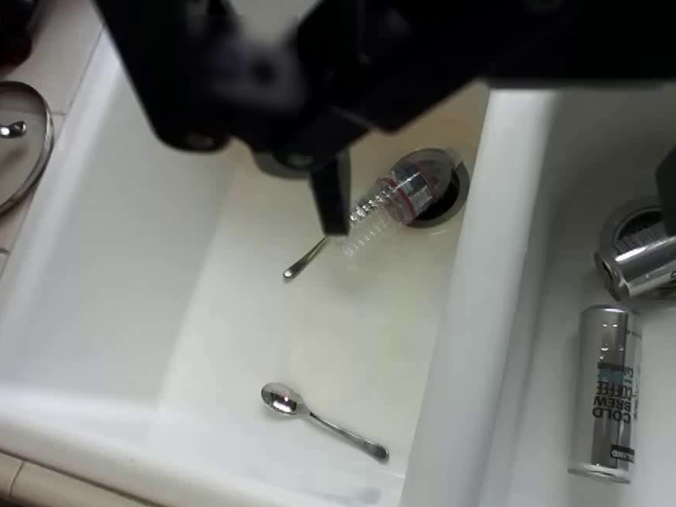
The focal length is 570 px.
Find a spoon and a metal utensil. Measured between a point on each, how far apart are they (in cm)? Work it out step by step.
Spoon: pixel (281, 398), depth ≈ 39.9 cm
Metal utensil: pixel (306, 260), depth ≈ 41.7 cm
Offset in the image plane ≈ 9.9 cm
Depth offset = 41.7 − 39.9 = 1.8 cm
Straight-line distance = √(offset in the image plane² + depth offset²) = √(9.9² + 1.8²) = 10.1 cm
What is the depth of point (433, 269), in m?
0.396
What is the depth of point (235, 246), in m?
0.436
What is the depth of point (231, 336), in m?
0.421
